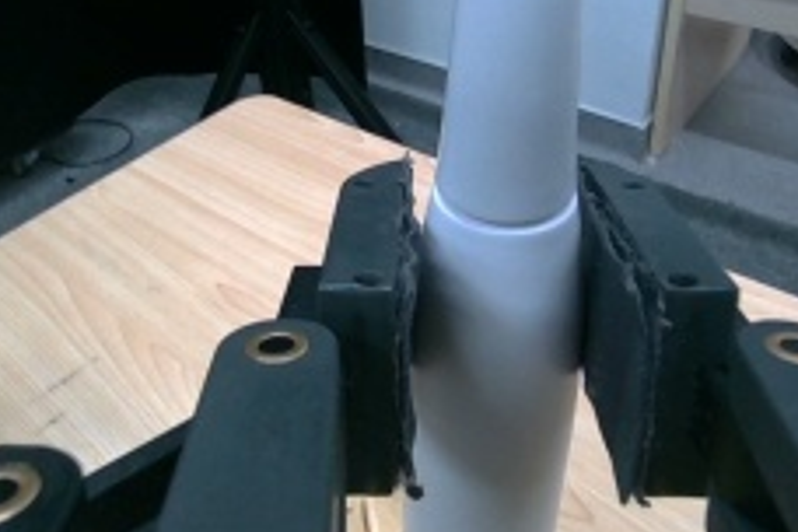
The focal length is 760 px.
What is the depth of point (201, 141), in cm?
59.6
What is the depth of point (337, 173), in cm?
55.4
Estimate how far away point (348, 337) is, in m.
0.076
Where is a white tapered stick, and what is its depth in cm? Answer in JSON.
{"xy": [502, 278], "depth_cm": 8.7}
